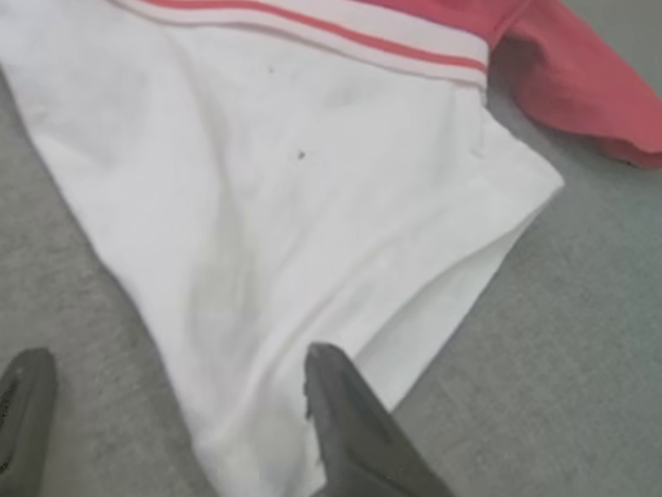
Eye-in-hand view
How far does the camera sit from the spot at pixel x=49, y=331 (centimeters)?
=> 10.8 centimeters
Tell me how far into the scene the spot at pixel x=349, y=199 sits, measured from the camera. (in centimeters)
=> 15.9 centimeters
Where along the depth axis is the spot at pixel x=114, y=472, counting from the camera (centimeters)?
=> 9.9 centimeters
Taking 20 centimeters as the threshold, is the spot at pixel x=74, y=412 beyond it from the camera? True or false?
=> false
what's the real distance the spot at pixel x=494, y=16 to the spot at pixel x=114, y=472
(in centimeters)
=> 18.2 centimeters
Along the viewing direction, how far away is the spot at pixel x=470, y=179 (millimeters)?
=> 189 millimeters
